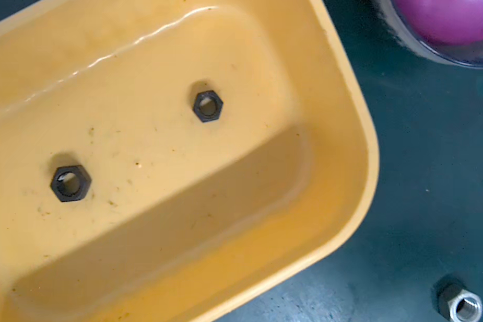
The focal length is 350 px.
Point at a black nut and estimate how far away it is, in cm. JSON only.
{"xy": [70, 180], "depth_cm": 22.4}
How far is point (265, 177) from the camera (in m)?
0.235
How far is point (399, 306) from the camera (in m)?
0.250
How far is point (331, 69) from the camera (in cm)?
17.7
